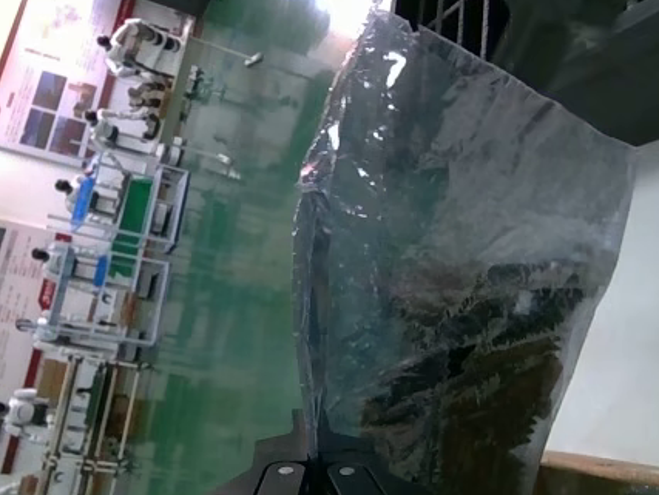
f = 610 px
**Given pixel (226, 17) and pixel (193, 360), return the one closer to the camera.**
Pixel (193, 360), by the look of it.

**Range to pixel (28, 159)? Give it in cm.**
Roughly 739 cm from the viewpoint.

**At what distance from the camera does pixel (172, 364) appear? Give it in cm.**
Roughly 568 cm from the viewpoint.

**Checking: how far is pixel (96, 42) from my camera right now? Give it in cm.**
Roughly 765 cm.

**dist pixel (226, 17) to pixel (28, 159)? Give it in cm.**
Around 309 cm.

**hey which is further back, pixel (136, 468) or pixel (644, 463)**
I think pixel (136, 468).

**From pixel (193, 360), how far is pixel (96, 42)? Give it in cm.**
It comes to 490 cm.

